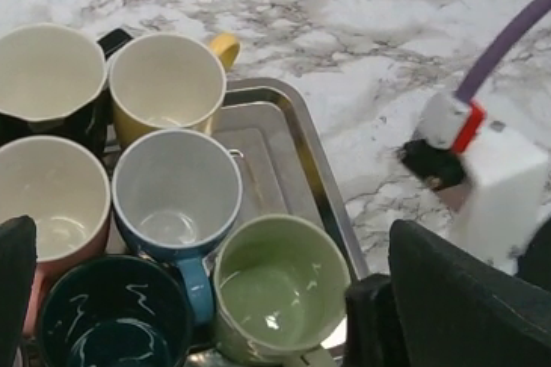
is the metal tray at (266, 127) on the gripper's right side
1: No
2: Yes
2: Yes
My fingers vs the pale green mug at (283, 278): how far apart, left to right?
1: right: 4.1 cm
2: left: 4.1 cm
1: right: 4.1 cm
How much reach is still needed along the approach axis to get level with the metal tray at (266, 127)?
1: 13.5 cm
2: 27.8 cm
2: 27.8 cm
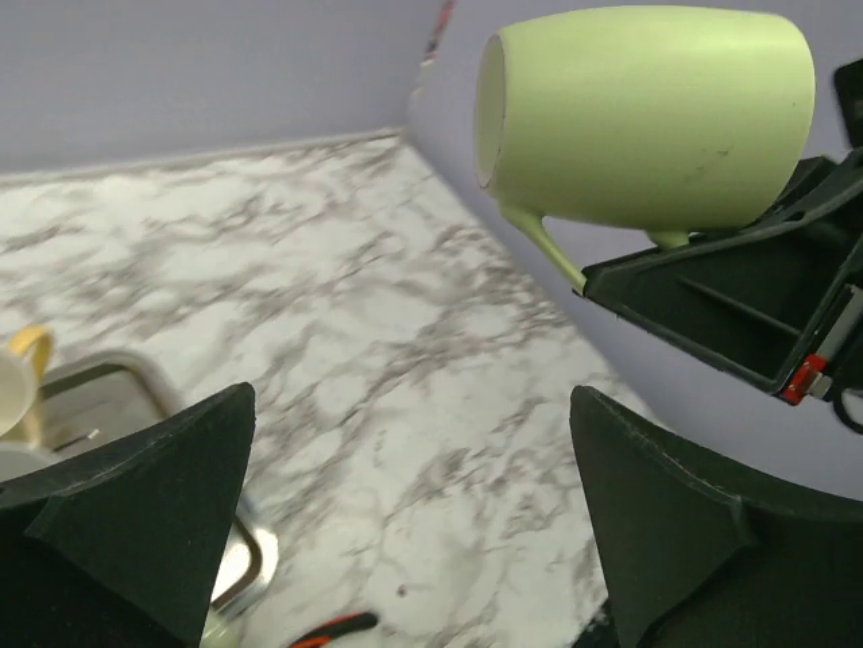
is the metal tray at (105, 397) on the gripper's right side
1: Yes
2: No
2: No
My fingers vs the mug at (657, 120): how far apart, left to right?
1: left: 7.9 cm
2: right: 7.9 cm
2: right: 7.9 cm
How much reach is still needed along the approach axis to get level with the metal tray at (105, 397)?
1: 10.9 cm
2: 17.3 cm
2: 17.3 cm
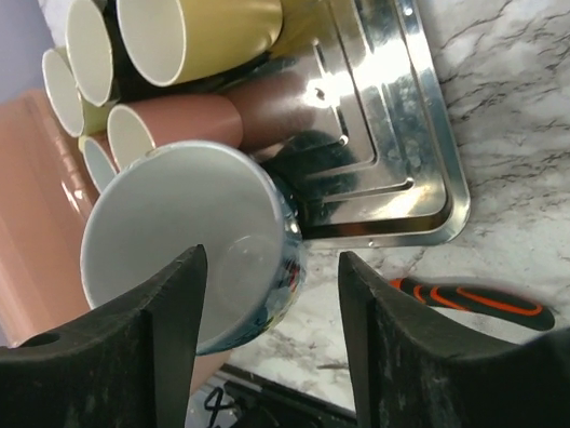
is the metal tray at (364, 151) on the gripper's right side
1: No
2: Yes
2: Yes
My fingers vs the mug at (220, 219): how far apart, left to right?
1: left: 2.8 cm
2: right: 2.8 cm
1: left: 2.8 cm
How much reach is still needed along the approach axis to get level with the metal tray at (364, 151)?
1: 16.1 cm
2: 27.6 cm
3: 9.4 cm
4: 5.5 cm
1: 16.1 cm
